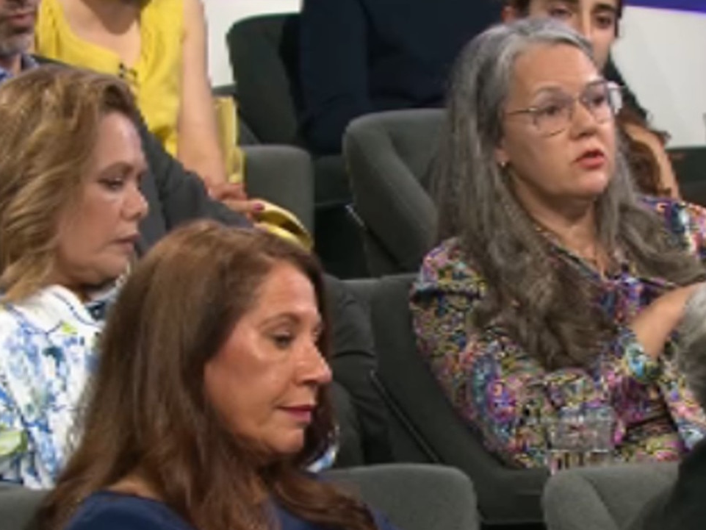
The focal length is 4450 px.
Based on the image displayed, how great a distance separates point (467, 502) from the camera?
16.8 feet

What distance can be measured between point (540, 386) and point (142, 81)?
2.14 m

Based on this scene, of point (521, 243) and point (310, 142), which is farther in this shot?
point (310, 142)

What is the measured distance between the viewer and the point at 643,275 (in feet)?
22.4

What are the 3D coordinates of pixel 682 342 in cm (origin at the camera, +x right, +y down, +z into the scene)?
(39, 9, 524)

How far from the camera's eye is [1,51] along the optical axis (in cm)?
728

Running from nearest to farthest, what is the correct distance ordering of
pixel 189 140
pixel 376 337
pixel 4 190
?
pixel 4 190 < pixel 376 337 < pixel 189 140

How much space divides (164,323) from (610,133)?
2529 mm

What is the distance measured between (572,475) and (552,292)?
4.58 feet

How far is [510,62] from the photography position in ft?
22.9

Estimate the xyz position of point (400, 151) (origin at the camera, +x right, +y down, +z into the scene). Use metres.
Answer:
(0.09, -0.22, 8.44)

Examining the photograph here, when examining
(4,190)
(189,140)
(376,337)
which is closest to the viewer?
(4,190)

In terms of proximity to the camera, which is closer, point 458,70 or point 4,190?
point 4,190

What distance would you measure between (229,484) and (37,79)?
1576mm

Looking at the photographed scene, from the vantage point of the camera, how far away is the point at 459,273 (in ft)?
21.8

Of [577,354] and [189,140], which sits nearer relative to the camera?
[577,354]

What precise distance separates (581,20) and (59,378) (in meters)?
3.13

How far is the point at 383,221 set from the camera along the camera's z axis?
828cm

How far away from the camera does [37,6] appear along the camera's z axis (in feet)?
24.8

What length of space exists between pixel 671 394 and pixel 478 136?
69 centimetres

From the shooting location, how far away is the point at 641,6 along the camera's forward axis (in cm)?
1129

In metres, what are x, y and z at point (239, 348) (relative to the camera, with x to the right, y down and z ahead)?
(-0.12, 0.09, 4.62)

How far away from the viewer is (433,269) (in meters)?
6.69
